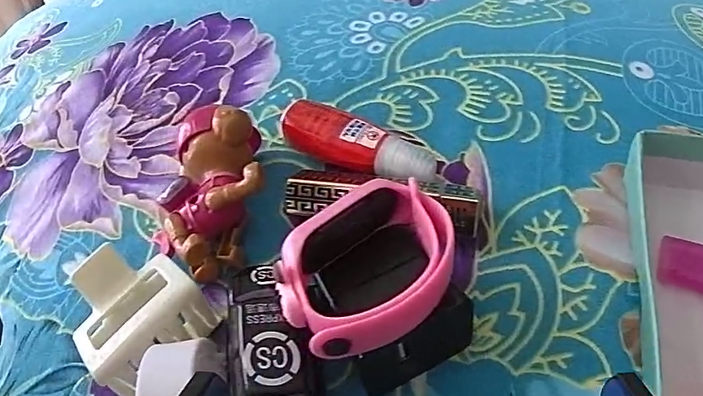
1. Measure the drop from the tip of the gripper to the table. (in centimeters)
3.7
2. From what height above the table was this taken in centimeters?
16.4
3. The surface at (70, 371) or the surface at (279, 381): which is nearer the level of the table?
surface at (70, 371)
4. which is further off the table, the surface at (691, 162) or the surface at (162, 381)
surface at (162, 381)
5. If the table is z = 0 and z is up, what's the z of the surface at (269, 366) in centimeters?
2.8
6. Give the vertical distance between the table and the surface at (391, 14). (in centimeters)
0.0
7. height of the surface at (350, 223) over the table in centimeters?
3.2
